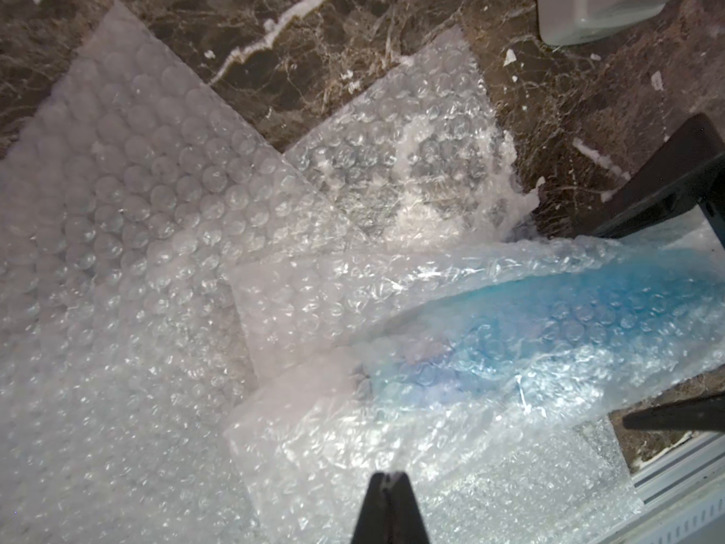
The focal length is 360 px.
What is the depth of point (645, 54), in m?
0.195
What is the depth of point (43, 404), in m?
0.164
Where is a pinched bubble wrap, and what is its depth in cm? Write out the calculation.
Location: (409, 158)
Endpoints: (356, 223), (495, 119)
Size in pixels = sqrt((495 - 356)^2 + (223 - 119)^2) = 174 px
Real size ≈ 8.6 cm
Distance from the camera = focal length * real size / size in pixels = 360 * 8.6 / 174 = 17.8 cm
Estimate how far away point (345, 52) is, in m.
0.156
